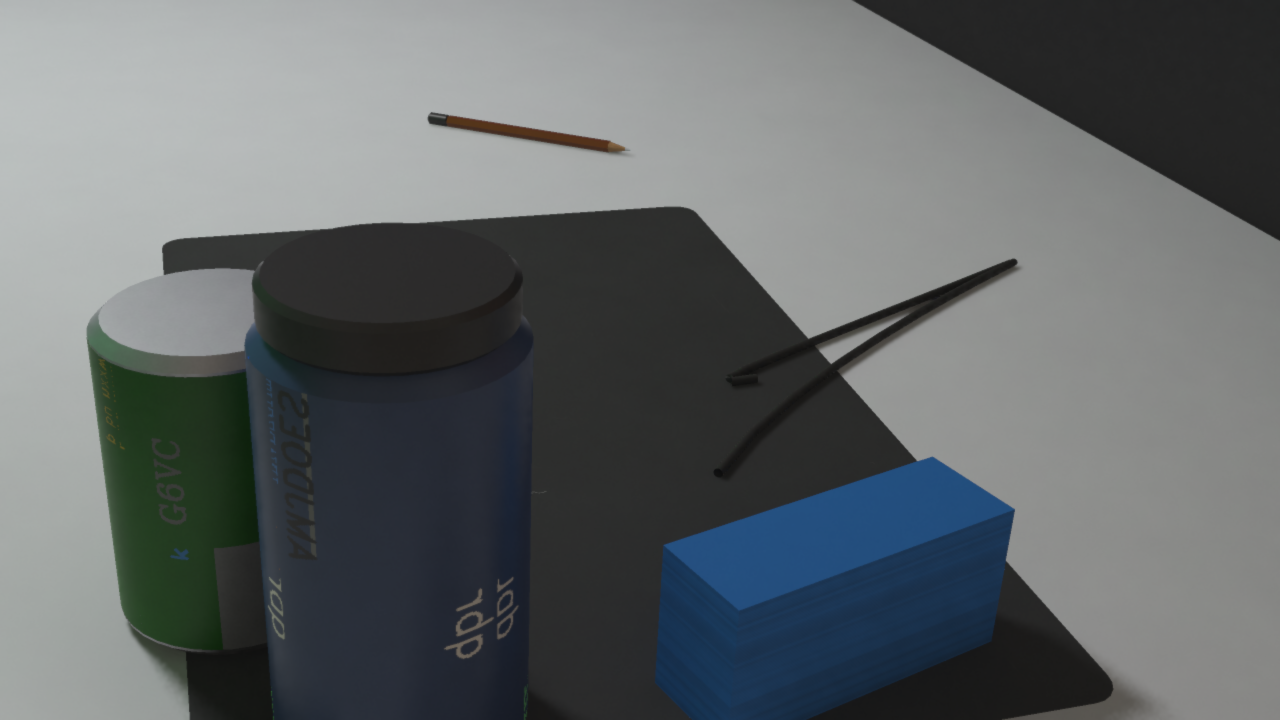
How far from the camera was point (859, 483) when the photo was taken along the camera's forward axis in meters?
0.518

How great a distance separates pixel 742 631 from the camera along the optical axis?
1.493 ft

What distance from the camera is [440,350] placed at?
0.389 metres

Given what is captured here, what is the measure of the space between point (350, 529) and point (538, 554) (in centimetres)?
17.0

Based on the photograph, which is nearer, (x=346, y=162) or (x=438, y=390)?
(x=438, y=390)

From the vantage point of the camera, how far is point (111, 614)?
20.62 inches

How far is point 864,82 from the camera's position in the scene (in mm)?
1148

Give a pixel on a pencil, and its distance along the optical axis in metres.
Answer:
(525, 133), 0.990 metres

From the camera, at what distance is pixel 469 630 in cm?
42.8

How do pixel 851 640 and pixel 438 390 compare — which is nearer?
pixel 438 390

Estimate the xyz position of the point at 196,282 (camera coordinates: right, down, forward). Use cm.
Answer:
(-14.6, -2.5, 50.5)

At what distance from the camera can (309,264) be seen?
1.355ft

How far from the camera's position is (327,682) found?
0.430 metres

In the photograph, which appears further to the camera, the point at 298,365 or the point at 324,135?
the point at 324,135

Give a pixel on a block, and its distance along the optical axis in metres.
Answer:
(830, 595), 0.471 metres

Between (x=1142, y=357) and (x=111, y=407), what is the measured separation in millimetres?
488

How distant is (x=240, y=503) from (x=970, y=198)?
57.6cm

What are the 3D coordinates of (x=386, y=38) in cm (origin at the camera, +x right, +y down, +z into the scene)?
(-19.8, -25.1, 119.8)

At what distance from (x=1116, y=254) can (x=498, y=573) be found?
543 millimetres
